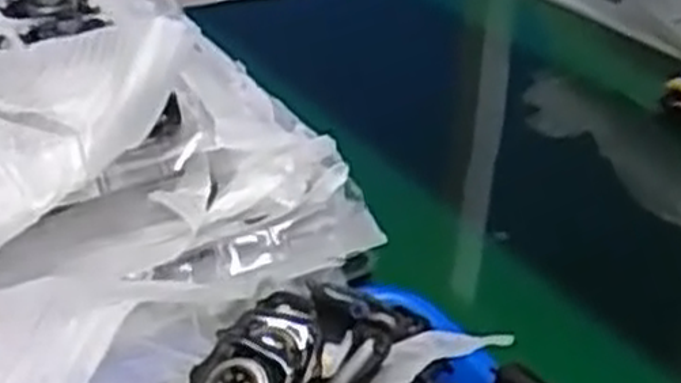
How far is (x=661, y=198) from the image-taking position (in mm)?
810

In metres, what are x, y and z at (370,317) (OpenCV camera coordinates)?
(0.012, 0.050, 0.414)

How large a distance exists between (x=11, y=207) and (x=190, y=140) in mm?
99

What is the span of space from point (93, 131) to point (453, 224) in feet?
1.161

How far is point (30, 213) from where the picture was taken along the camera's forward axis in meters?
0.352

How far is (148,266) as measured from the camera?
414 mm

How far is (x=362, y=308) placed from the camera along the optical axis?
1.358ft

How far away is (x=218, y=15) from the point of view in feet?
3.101

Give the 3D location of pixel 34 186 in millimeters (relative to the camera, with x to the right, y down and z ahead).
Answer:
(-106, -2, 355)

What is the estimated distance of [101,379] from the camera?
403mm

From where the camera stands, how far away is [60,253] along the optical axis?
40.4 centimetres

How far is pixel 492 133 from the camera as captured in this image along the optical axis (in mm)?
1032

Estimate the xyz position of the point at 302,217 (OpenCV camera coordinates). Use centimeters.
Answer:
(-1.7, 1.1, 44.9)

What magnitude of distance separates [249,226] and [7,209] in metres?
0.120

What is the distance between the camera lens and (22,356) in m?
0.367

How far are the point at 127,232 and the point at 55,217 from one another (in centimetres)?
2.9

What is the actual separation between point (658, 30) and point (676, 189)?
12.5cm
